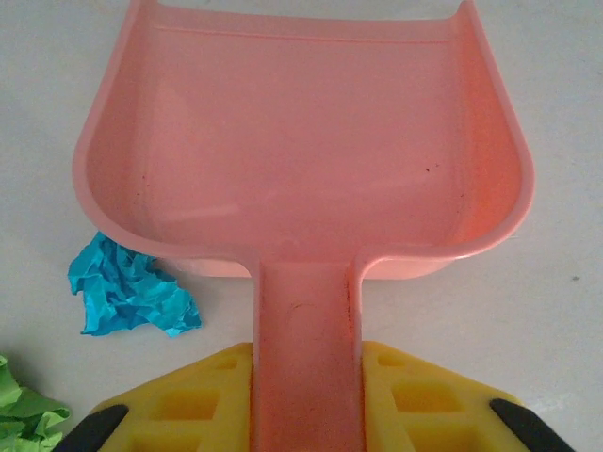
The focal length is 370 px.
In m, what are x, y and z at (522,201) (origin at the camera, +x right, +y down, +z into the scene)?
(0.062, -0.007, 0.104)

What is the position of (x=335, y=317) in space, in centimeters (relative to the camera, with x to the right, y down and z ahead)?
(0.8, 2.1, 8.5)

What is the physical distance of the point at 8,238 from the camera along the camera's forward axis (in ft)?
0.481

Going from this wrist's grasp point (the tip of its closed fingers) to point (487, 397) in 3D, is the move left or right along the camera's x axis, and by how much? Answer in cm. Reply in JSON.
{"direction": "right", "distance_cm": 3.3}

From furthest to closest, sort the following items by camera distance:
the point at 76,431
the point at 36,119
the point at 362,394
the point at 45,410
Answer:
the point at 36,119 > the point at 45,410 > the point at 362,394 > the point at 76,431

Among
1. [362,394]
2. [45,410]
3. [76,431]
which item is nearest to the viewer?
[76,431]

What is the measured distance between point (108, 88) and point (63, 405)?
0.376 feet

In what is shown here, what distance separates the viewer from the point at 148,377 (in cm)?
13.8

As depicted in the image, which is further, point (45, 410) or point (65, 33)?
point (65, 33)

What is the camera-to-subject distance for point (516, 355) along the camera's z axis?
0.144m

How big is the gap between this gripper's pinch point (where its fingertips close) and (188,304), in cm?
5.8

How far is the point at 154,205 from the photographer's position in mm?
136

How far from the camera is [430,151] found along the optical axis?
0.145 m

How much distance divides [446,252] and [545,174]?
100mm

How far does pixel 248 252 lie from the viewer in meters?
0.089

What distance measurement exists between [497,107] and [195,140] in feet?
0.365

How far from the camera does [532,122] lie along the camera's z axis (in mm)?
163

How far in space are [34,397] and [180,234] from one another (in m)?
0.077

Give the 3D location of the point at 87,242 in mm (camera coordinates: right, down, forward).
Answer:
(-86, 7, 147)

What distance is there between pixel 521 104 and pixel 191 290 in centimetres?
16.4

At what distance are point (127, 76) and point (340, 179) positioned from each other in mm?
88

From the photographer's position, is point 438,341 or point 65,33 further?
point 65,33

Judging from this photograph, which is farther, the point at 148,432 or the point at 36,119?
the point at 36,119

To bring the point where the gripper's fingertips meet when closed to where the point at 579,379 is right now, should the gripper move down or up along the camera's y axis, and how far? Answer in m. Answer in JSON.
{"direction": "down", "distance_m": 0.025}

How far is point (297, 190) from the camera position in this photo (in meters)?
0.141

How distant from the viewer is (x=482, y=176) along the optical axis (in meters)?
0.131

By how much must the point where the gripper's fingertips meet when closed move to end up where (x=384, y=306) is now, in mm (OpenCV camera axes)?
(31, -3, 53)
